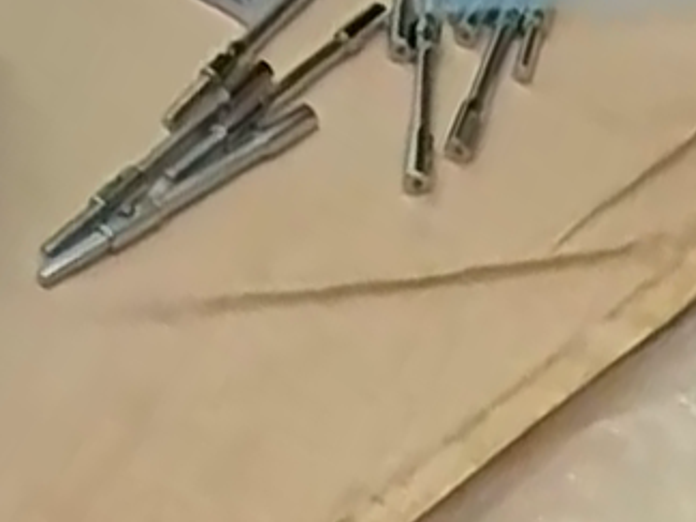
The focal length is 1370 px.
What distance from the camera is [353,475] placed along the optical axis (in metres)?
0.38

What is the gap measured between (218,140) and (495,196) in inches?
3.94

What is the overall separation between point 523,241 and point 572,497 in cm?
11.6

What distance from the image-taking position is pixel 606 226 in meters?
0.44

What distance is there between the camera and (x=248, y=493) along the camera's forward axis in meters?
0.39

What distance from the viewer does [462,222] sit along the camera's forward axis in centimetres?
46.2

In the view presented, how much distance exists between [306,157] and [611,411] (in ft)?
0.50

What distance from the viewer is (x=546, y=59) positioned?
511 mm

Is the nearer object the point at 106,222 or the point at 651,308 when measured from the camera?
the point at 651,308

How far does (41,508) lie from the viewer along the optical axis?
388mm

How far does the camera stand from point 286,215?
0.47m

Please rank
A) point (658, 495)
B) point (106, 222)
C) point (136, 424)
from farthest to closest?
point (106, 222), point (136, 424), point (658, 495)

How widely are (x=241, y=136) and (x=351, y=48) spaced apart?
0.06 metres

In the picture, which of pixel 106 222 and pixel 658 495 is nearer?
pixel 658 495

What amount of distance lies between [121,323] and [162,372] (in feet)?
0.09

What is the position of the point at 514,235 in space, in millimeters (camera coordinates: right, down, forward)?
(56, -9, 461)

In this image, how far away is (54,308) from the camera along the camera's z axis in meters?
0.45

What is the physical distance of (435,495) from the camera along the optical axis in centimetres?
35.6

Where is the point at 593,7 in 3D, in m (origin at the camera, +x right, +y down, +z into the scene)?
(0.094, -0.096, 0.530)

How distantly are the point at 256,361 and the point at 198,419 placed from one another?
1.04 inches

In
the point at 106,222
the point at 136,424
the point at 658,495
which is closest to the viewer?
the point at 658,495

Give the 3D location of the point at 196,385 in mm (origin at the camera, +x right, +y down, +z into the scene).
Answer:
(-46, 38, 414)
